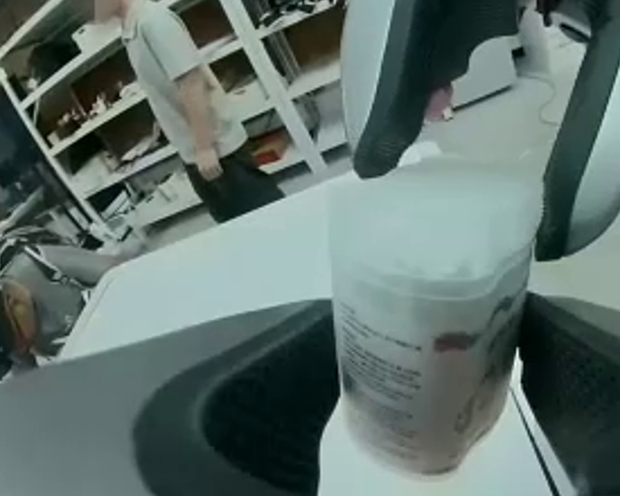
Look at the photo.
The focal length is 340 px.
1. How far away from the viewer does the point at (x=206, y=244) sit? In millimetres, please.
Its depth is about 790 millimetres.
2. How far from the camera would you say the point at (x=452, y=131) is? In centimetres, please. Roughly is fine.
Maybe 229 centimetres.
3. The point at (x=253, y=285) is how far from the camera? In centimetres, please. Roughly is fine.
Approximately 63 centimetres.
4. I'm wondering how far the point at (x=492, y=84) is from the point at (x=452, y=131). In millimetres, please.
They're about 539 millimetres apart.
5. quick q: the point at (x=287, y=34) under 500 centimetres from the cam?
yes
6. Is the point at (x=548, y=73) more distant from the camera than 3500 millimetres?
no
